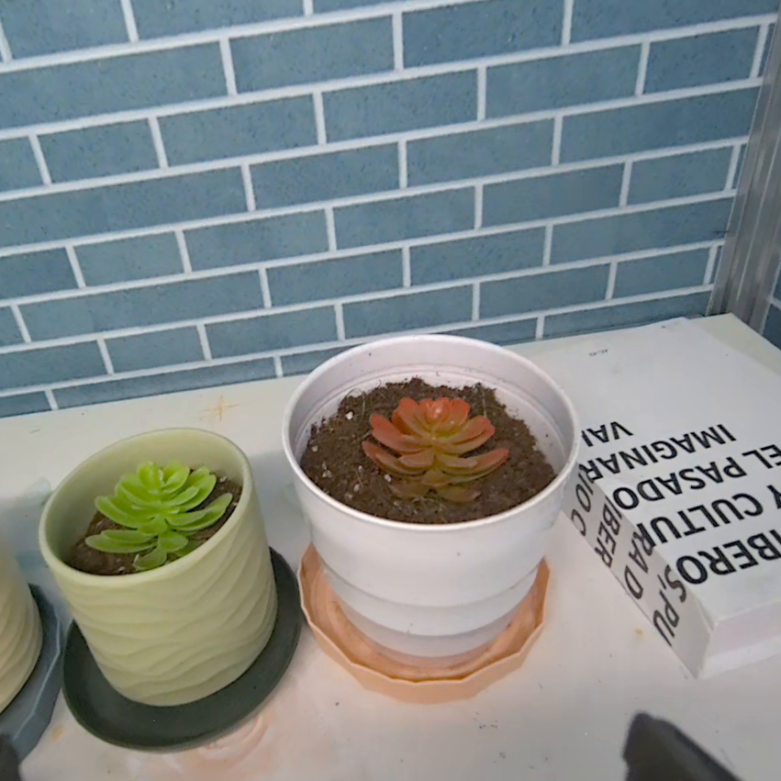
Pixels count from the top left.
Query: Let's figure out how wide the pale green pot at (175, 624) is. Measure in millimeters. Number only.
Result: 94
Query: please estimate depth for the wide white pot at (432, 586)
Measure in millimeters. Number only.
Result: 256
